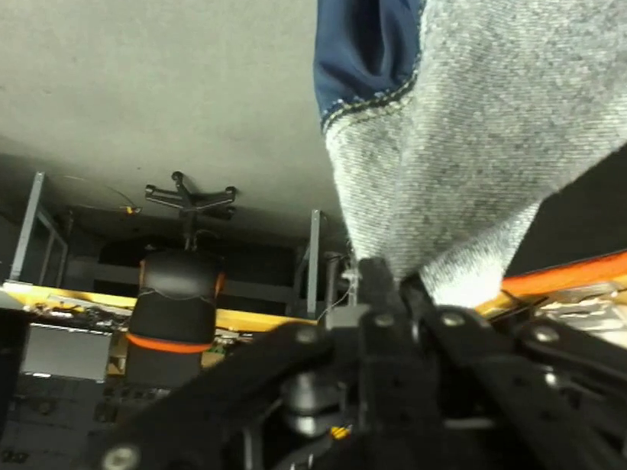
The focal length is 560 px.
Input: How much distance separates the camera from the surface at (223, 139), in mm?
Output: ~3091 mm
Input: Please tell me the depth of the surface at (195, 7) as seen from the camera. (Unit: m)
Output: ~2.110 m
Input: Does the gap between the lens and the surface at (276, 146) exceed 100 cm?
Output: Yep
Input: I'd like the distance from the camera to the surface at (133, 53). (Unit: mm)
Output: ~2414 mm
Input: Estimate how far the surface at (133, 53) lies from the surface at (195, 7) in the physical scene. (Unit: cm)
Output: ~46.3 cm
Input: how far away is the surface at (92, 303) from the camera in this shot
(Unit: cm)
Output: ~339.8 cm
